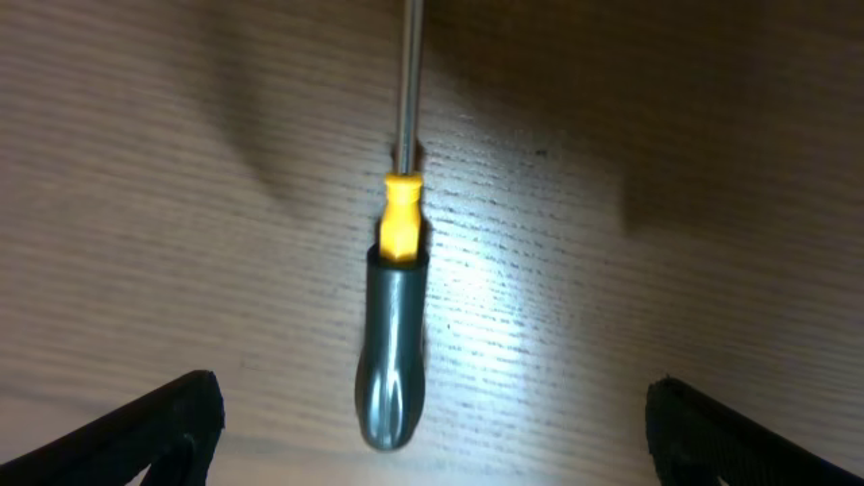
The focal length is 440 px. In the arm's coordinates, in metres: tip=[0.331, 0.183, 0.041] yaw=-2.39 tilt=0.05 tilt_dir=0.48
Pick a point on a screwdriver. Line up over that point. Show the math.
Screwdriver: at (392, 378)
Going straight down, the gripper lands at: (440, 283)
Offset right in the image ≈ -0.013 m
Offset up in the image ≈ -0.025 m
Image right, in the arm's axes = (cos(yaw), sin(yaw)) = (cos(-2.39), sin(-2.39)) = (-0.731, -0.683)
Image up, in the arm's axes = (-sin(yaw), cos(yaw)) = (0.683, -0.731)
Move = offset right * image right + offset up * image up = -0.013 * (-0.731, -0.683) + (-0.025) * (0.683, -0.731) = (-0.008, 0.027) m
New position = tip + move = (0.331, 0.183) + (-0.008, 0.027) = (0.323, 0.210) m
Distance to move = sqrt((-0.008)^2 + 0.027^2) = 0.028 m
Lined up to begin with (within 0.02 m)? 0.028 >= 0.02, so no
